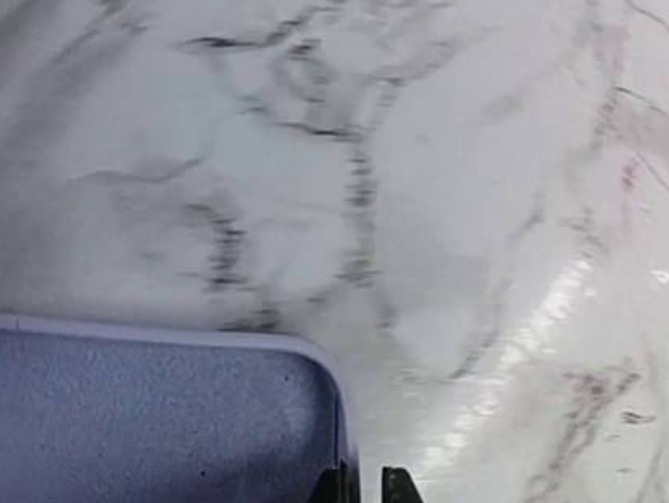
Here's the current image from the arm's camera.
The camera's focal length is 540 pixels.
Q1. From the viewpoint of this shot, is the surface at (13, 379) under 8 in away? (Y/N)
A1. Y.

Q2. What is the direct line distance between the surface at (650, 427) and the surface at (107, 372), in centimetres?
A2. 14.0 cm.

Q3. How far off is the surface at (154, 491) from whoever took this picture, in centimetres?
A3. 9.9 cm.

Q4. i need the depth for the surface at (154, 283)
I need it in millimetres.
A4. 109 mm.

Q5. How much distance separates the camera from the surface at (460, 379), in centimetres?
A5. 12.0 cm.

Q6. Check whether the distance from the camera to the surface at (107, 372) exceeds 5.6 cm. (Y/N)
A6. Y.

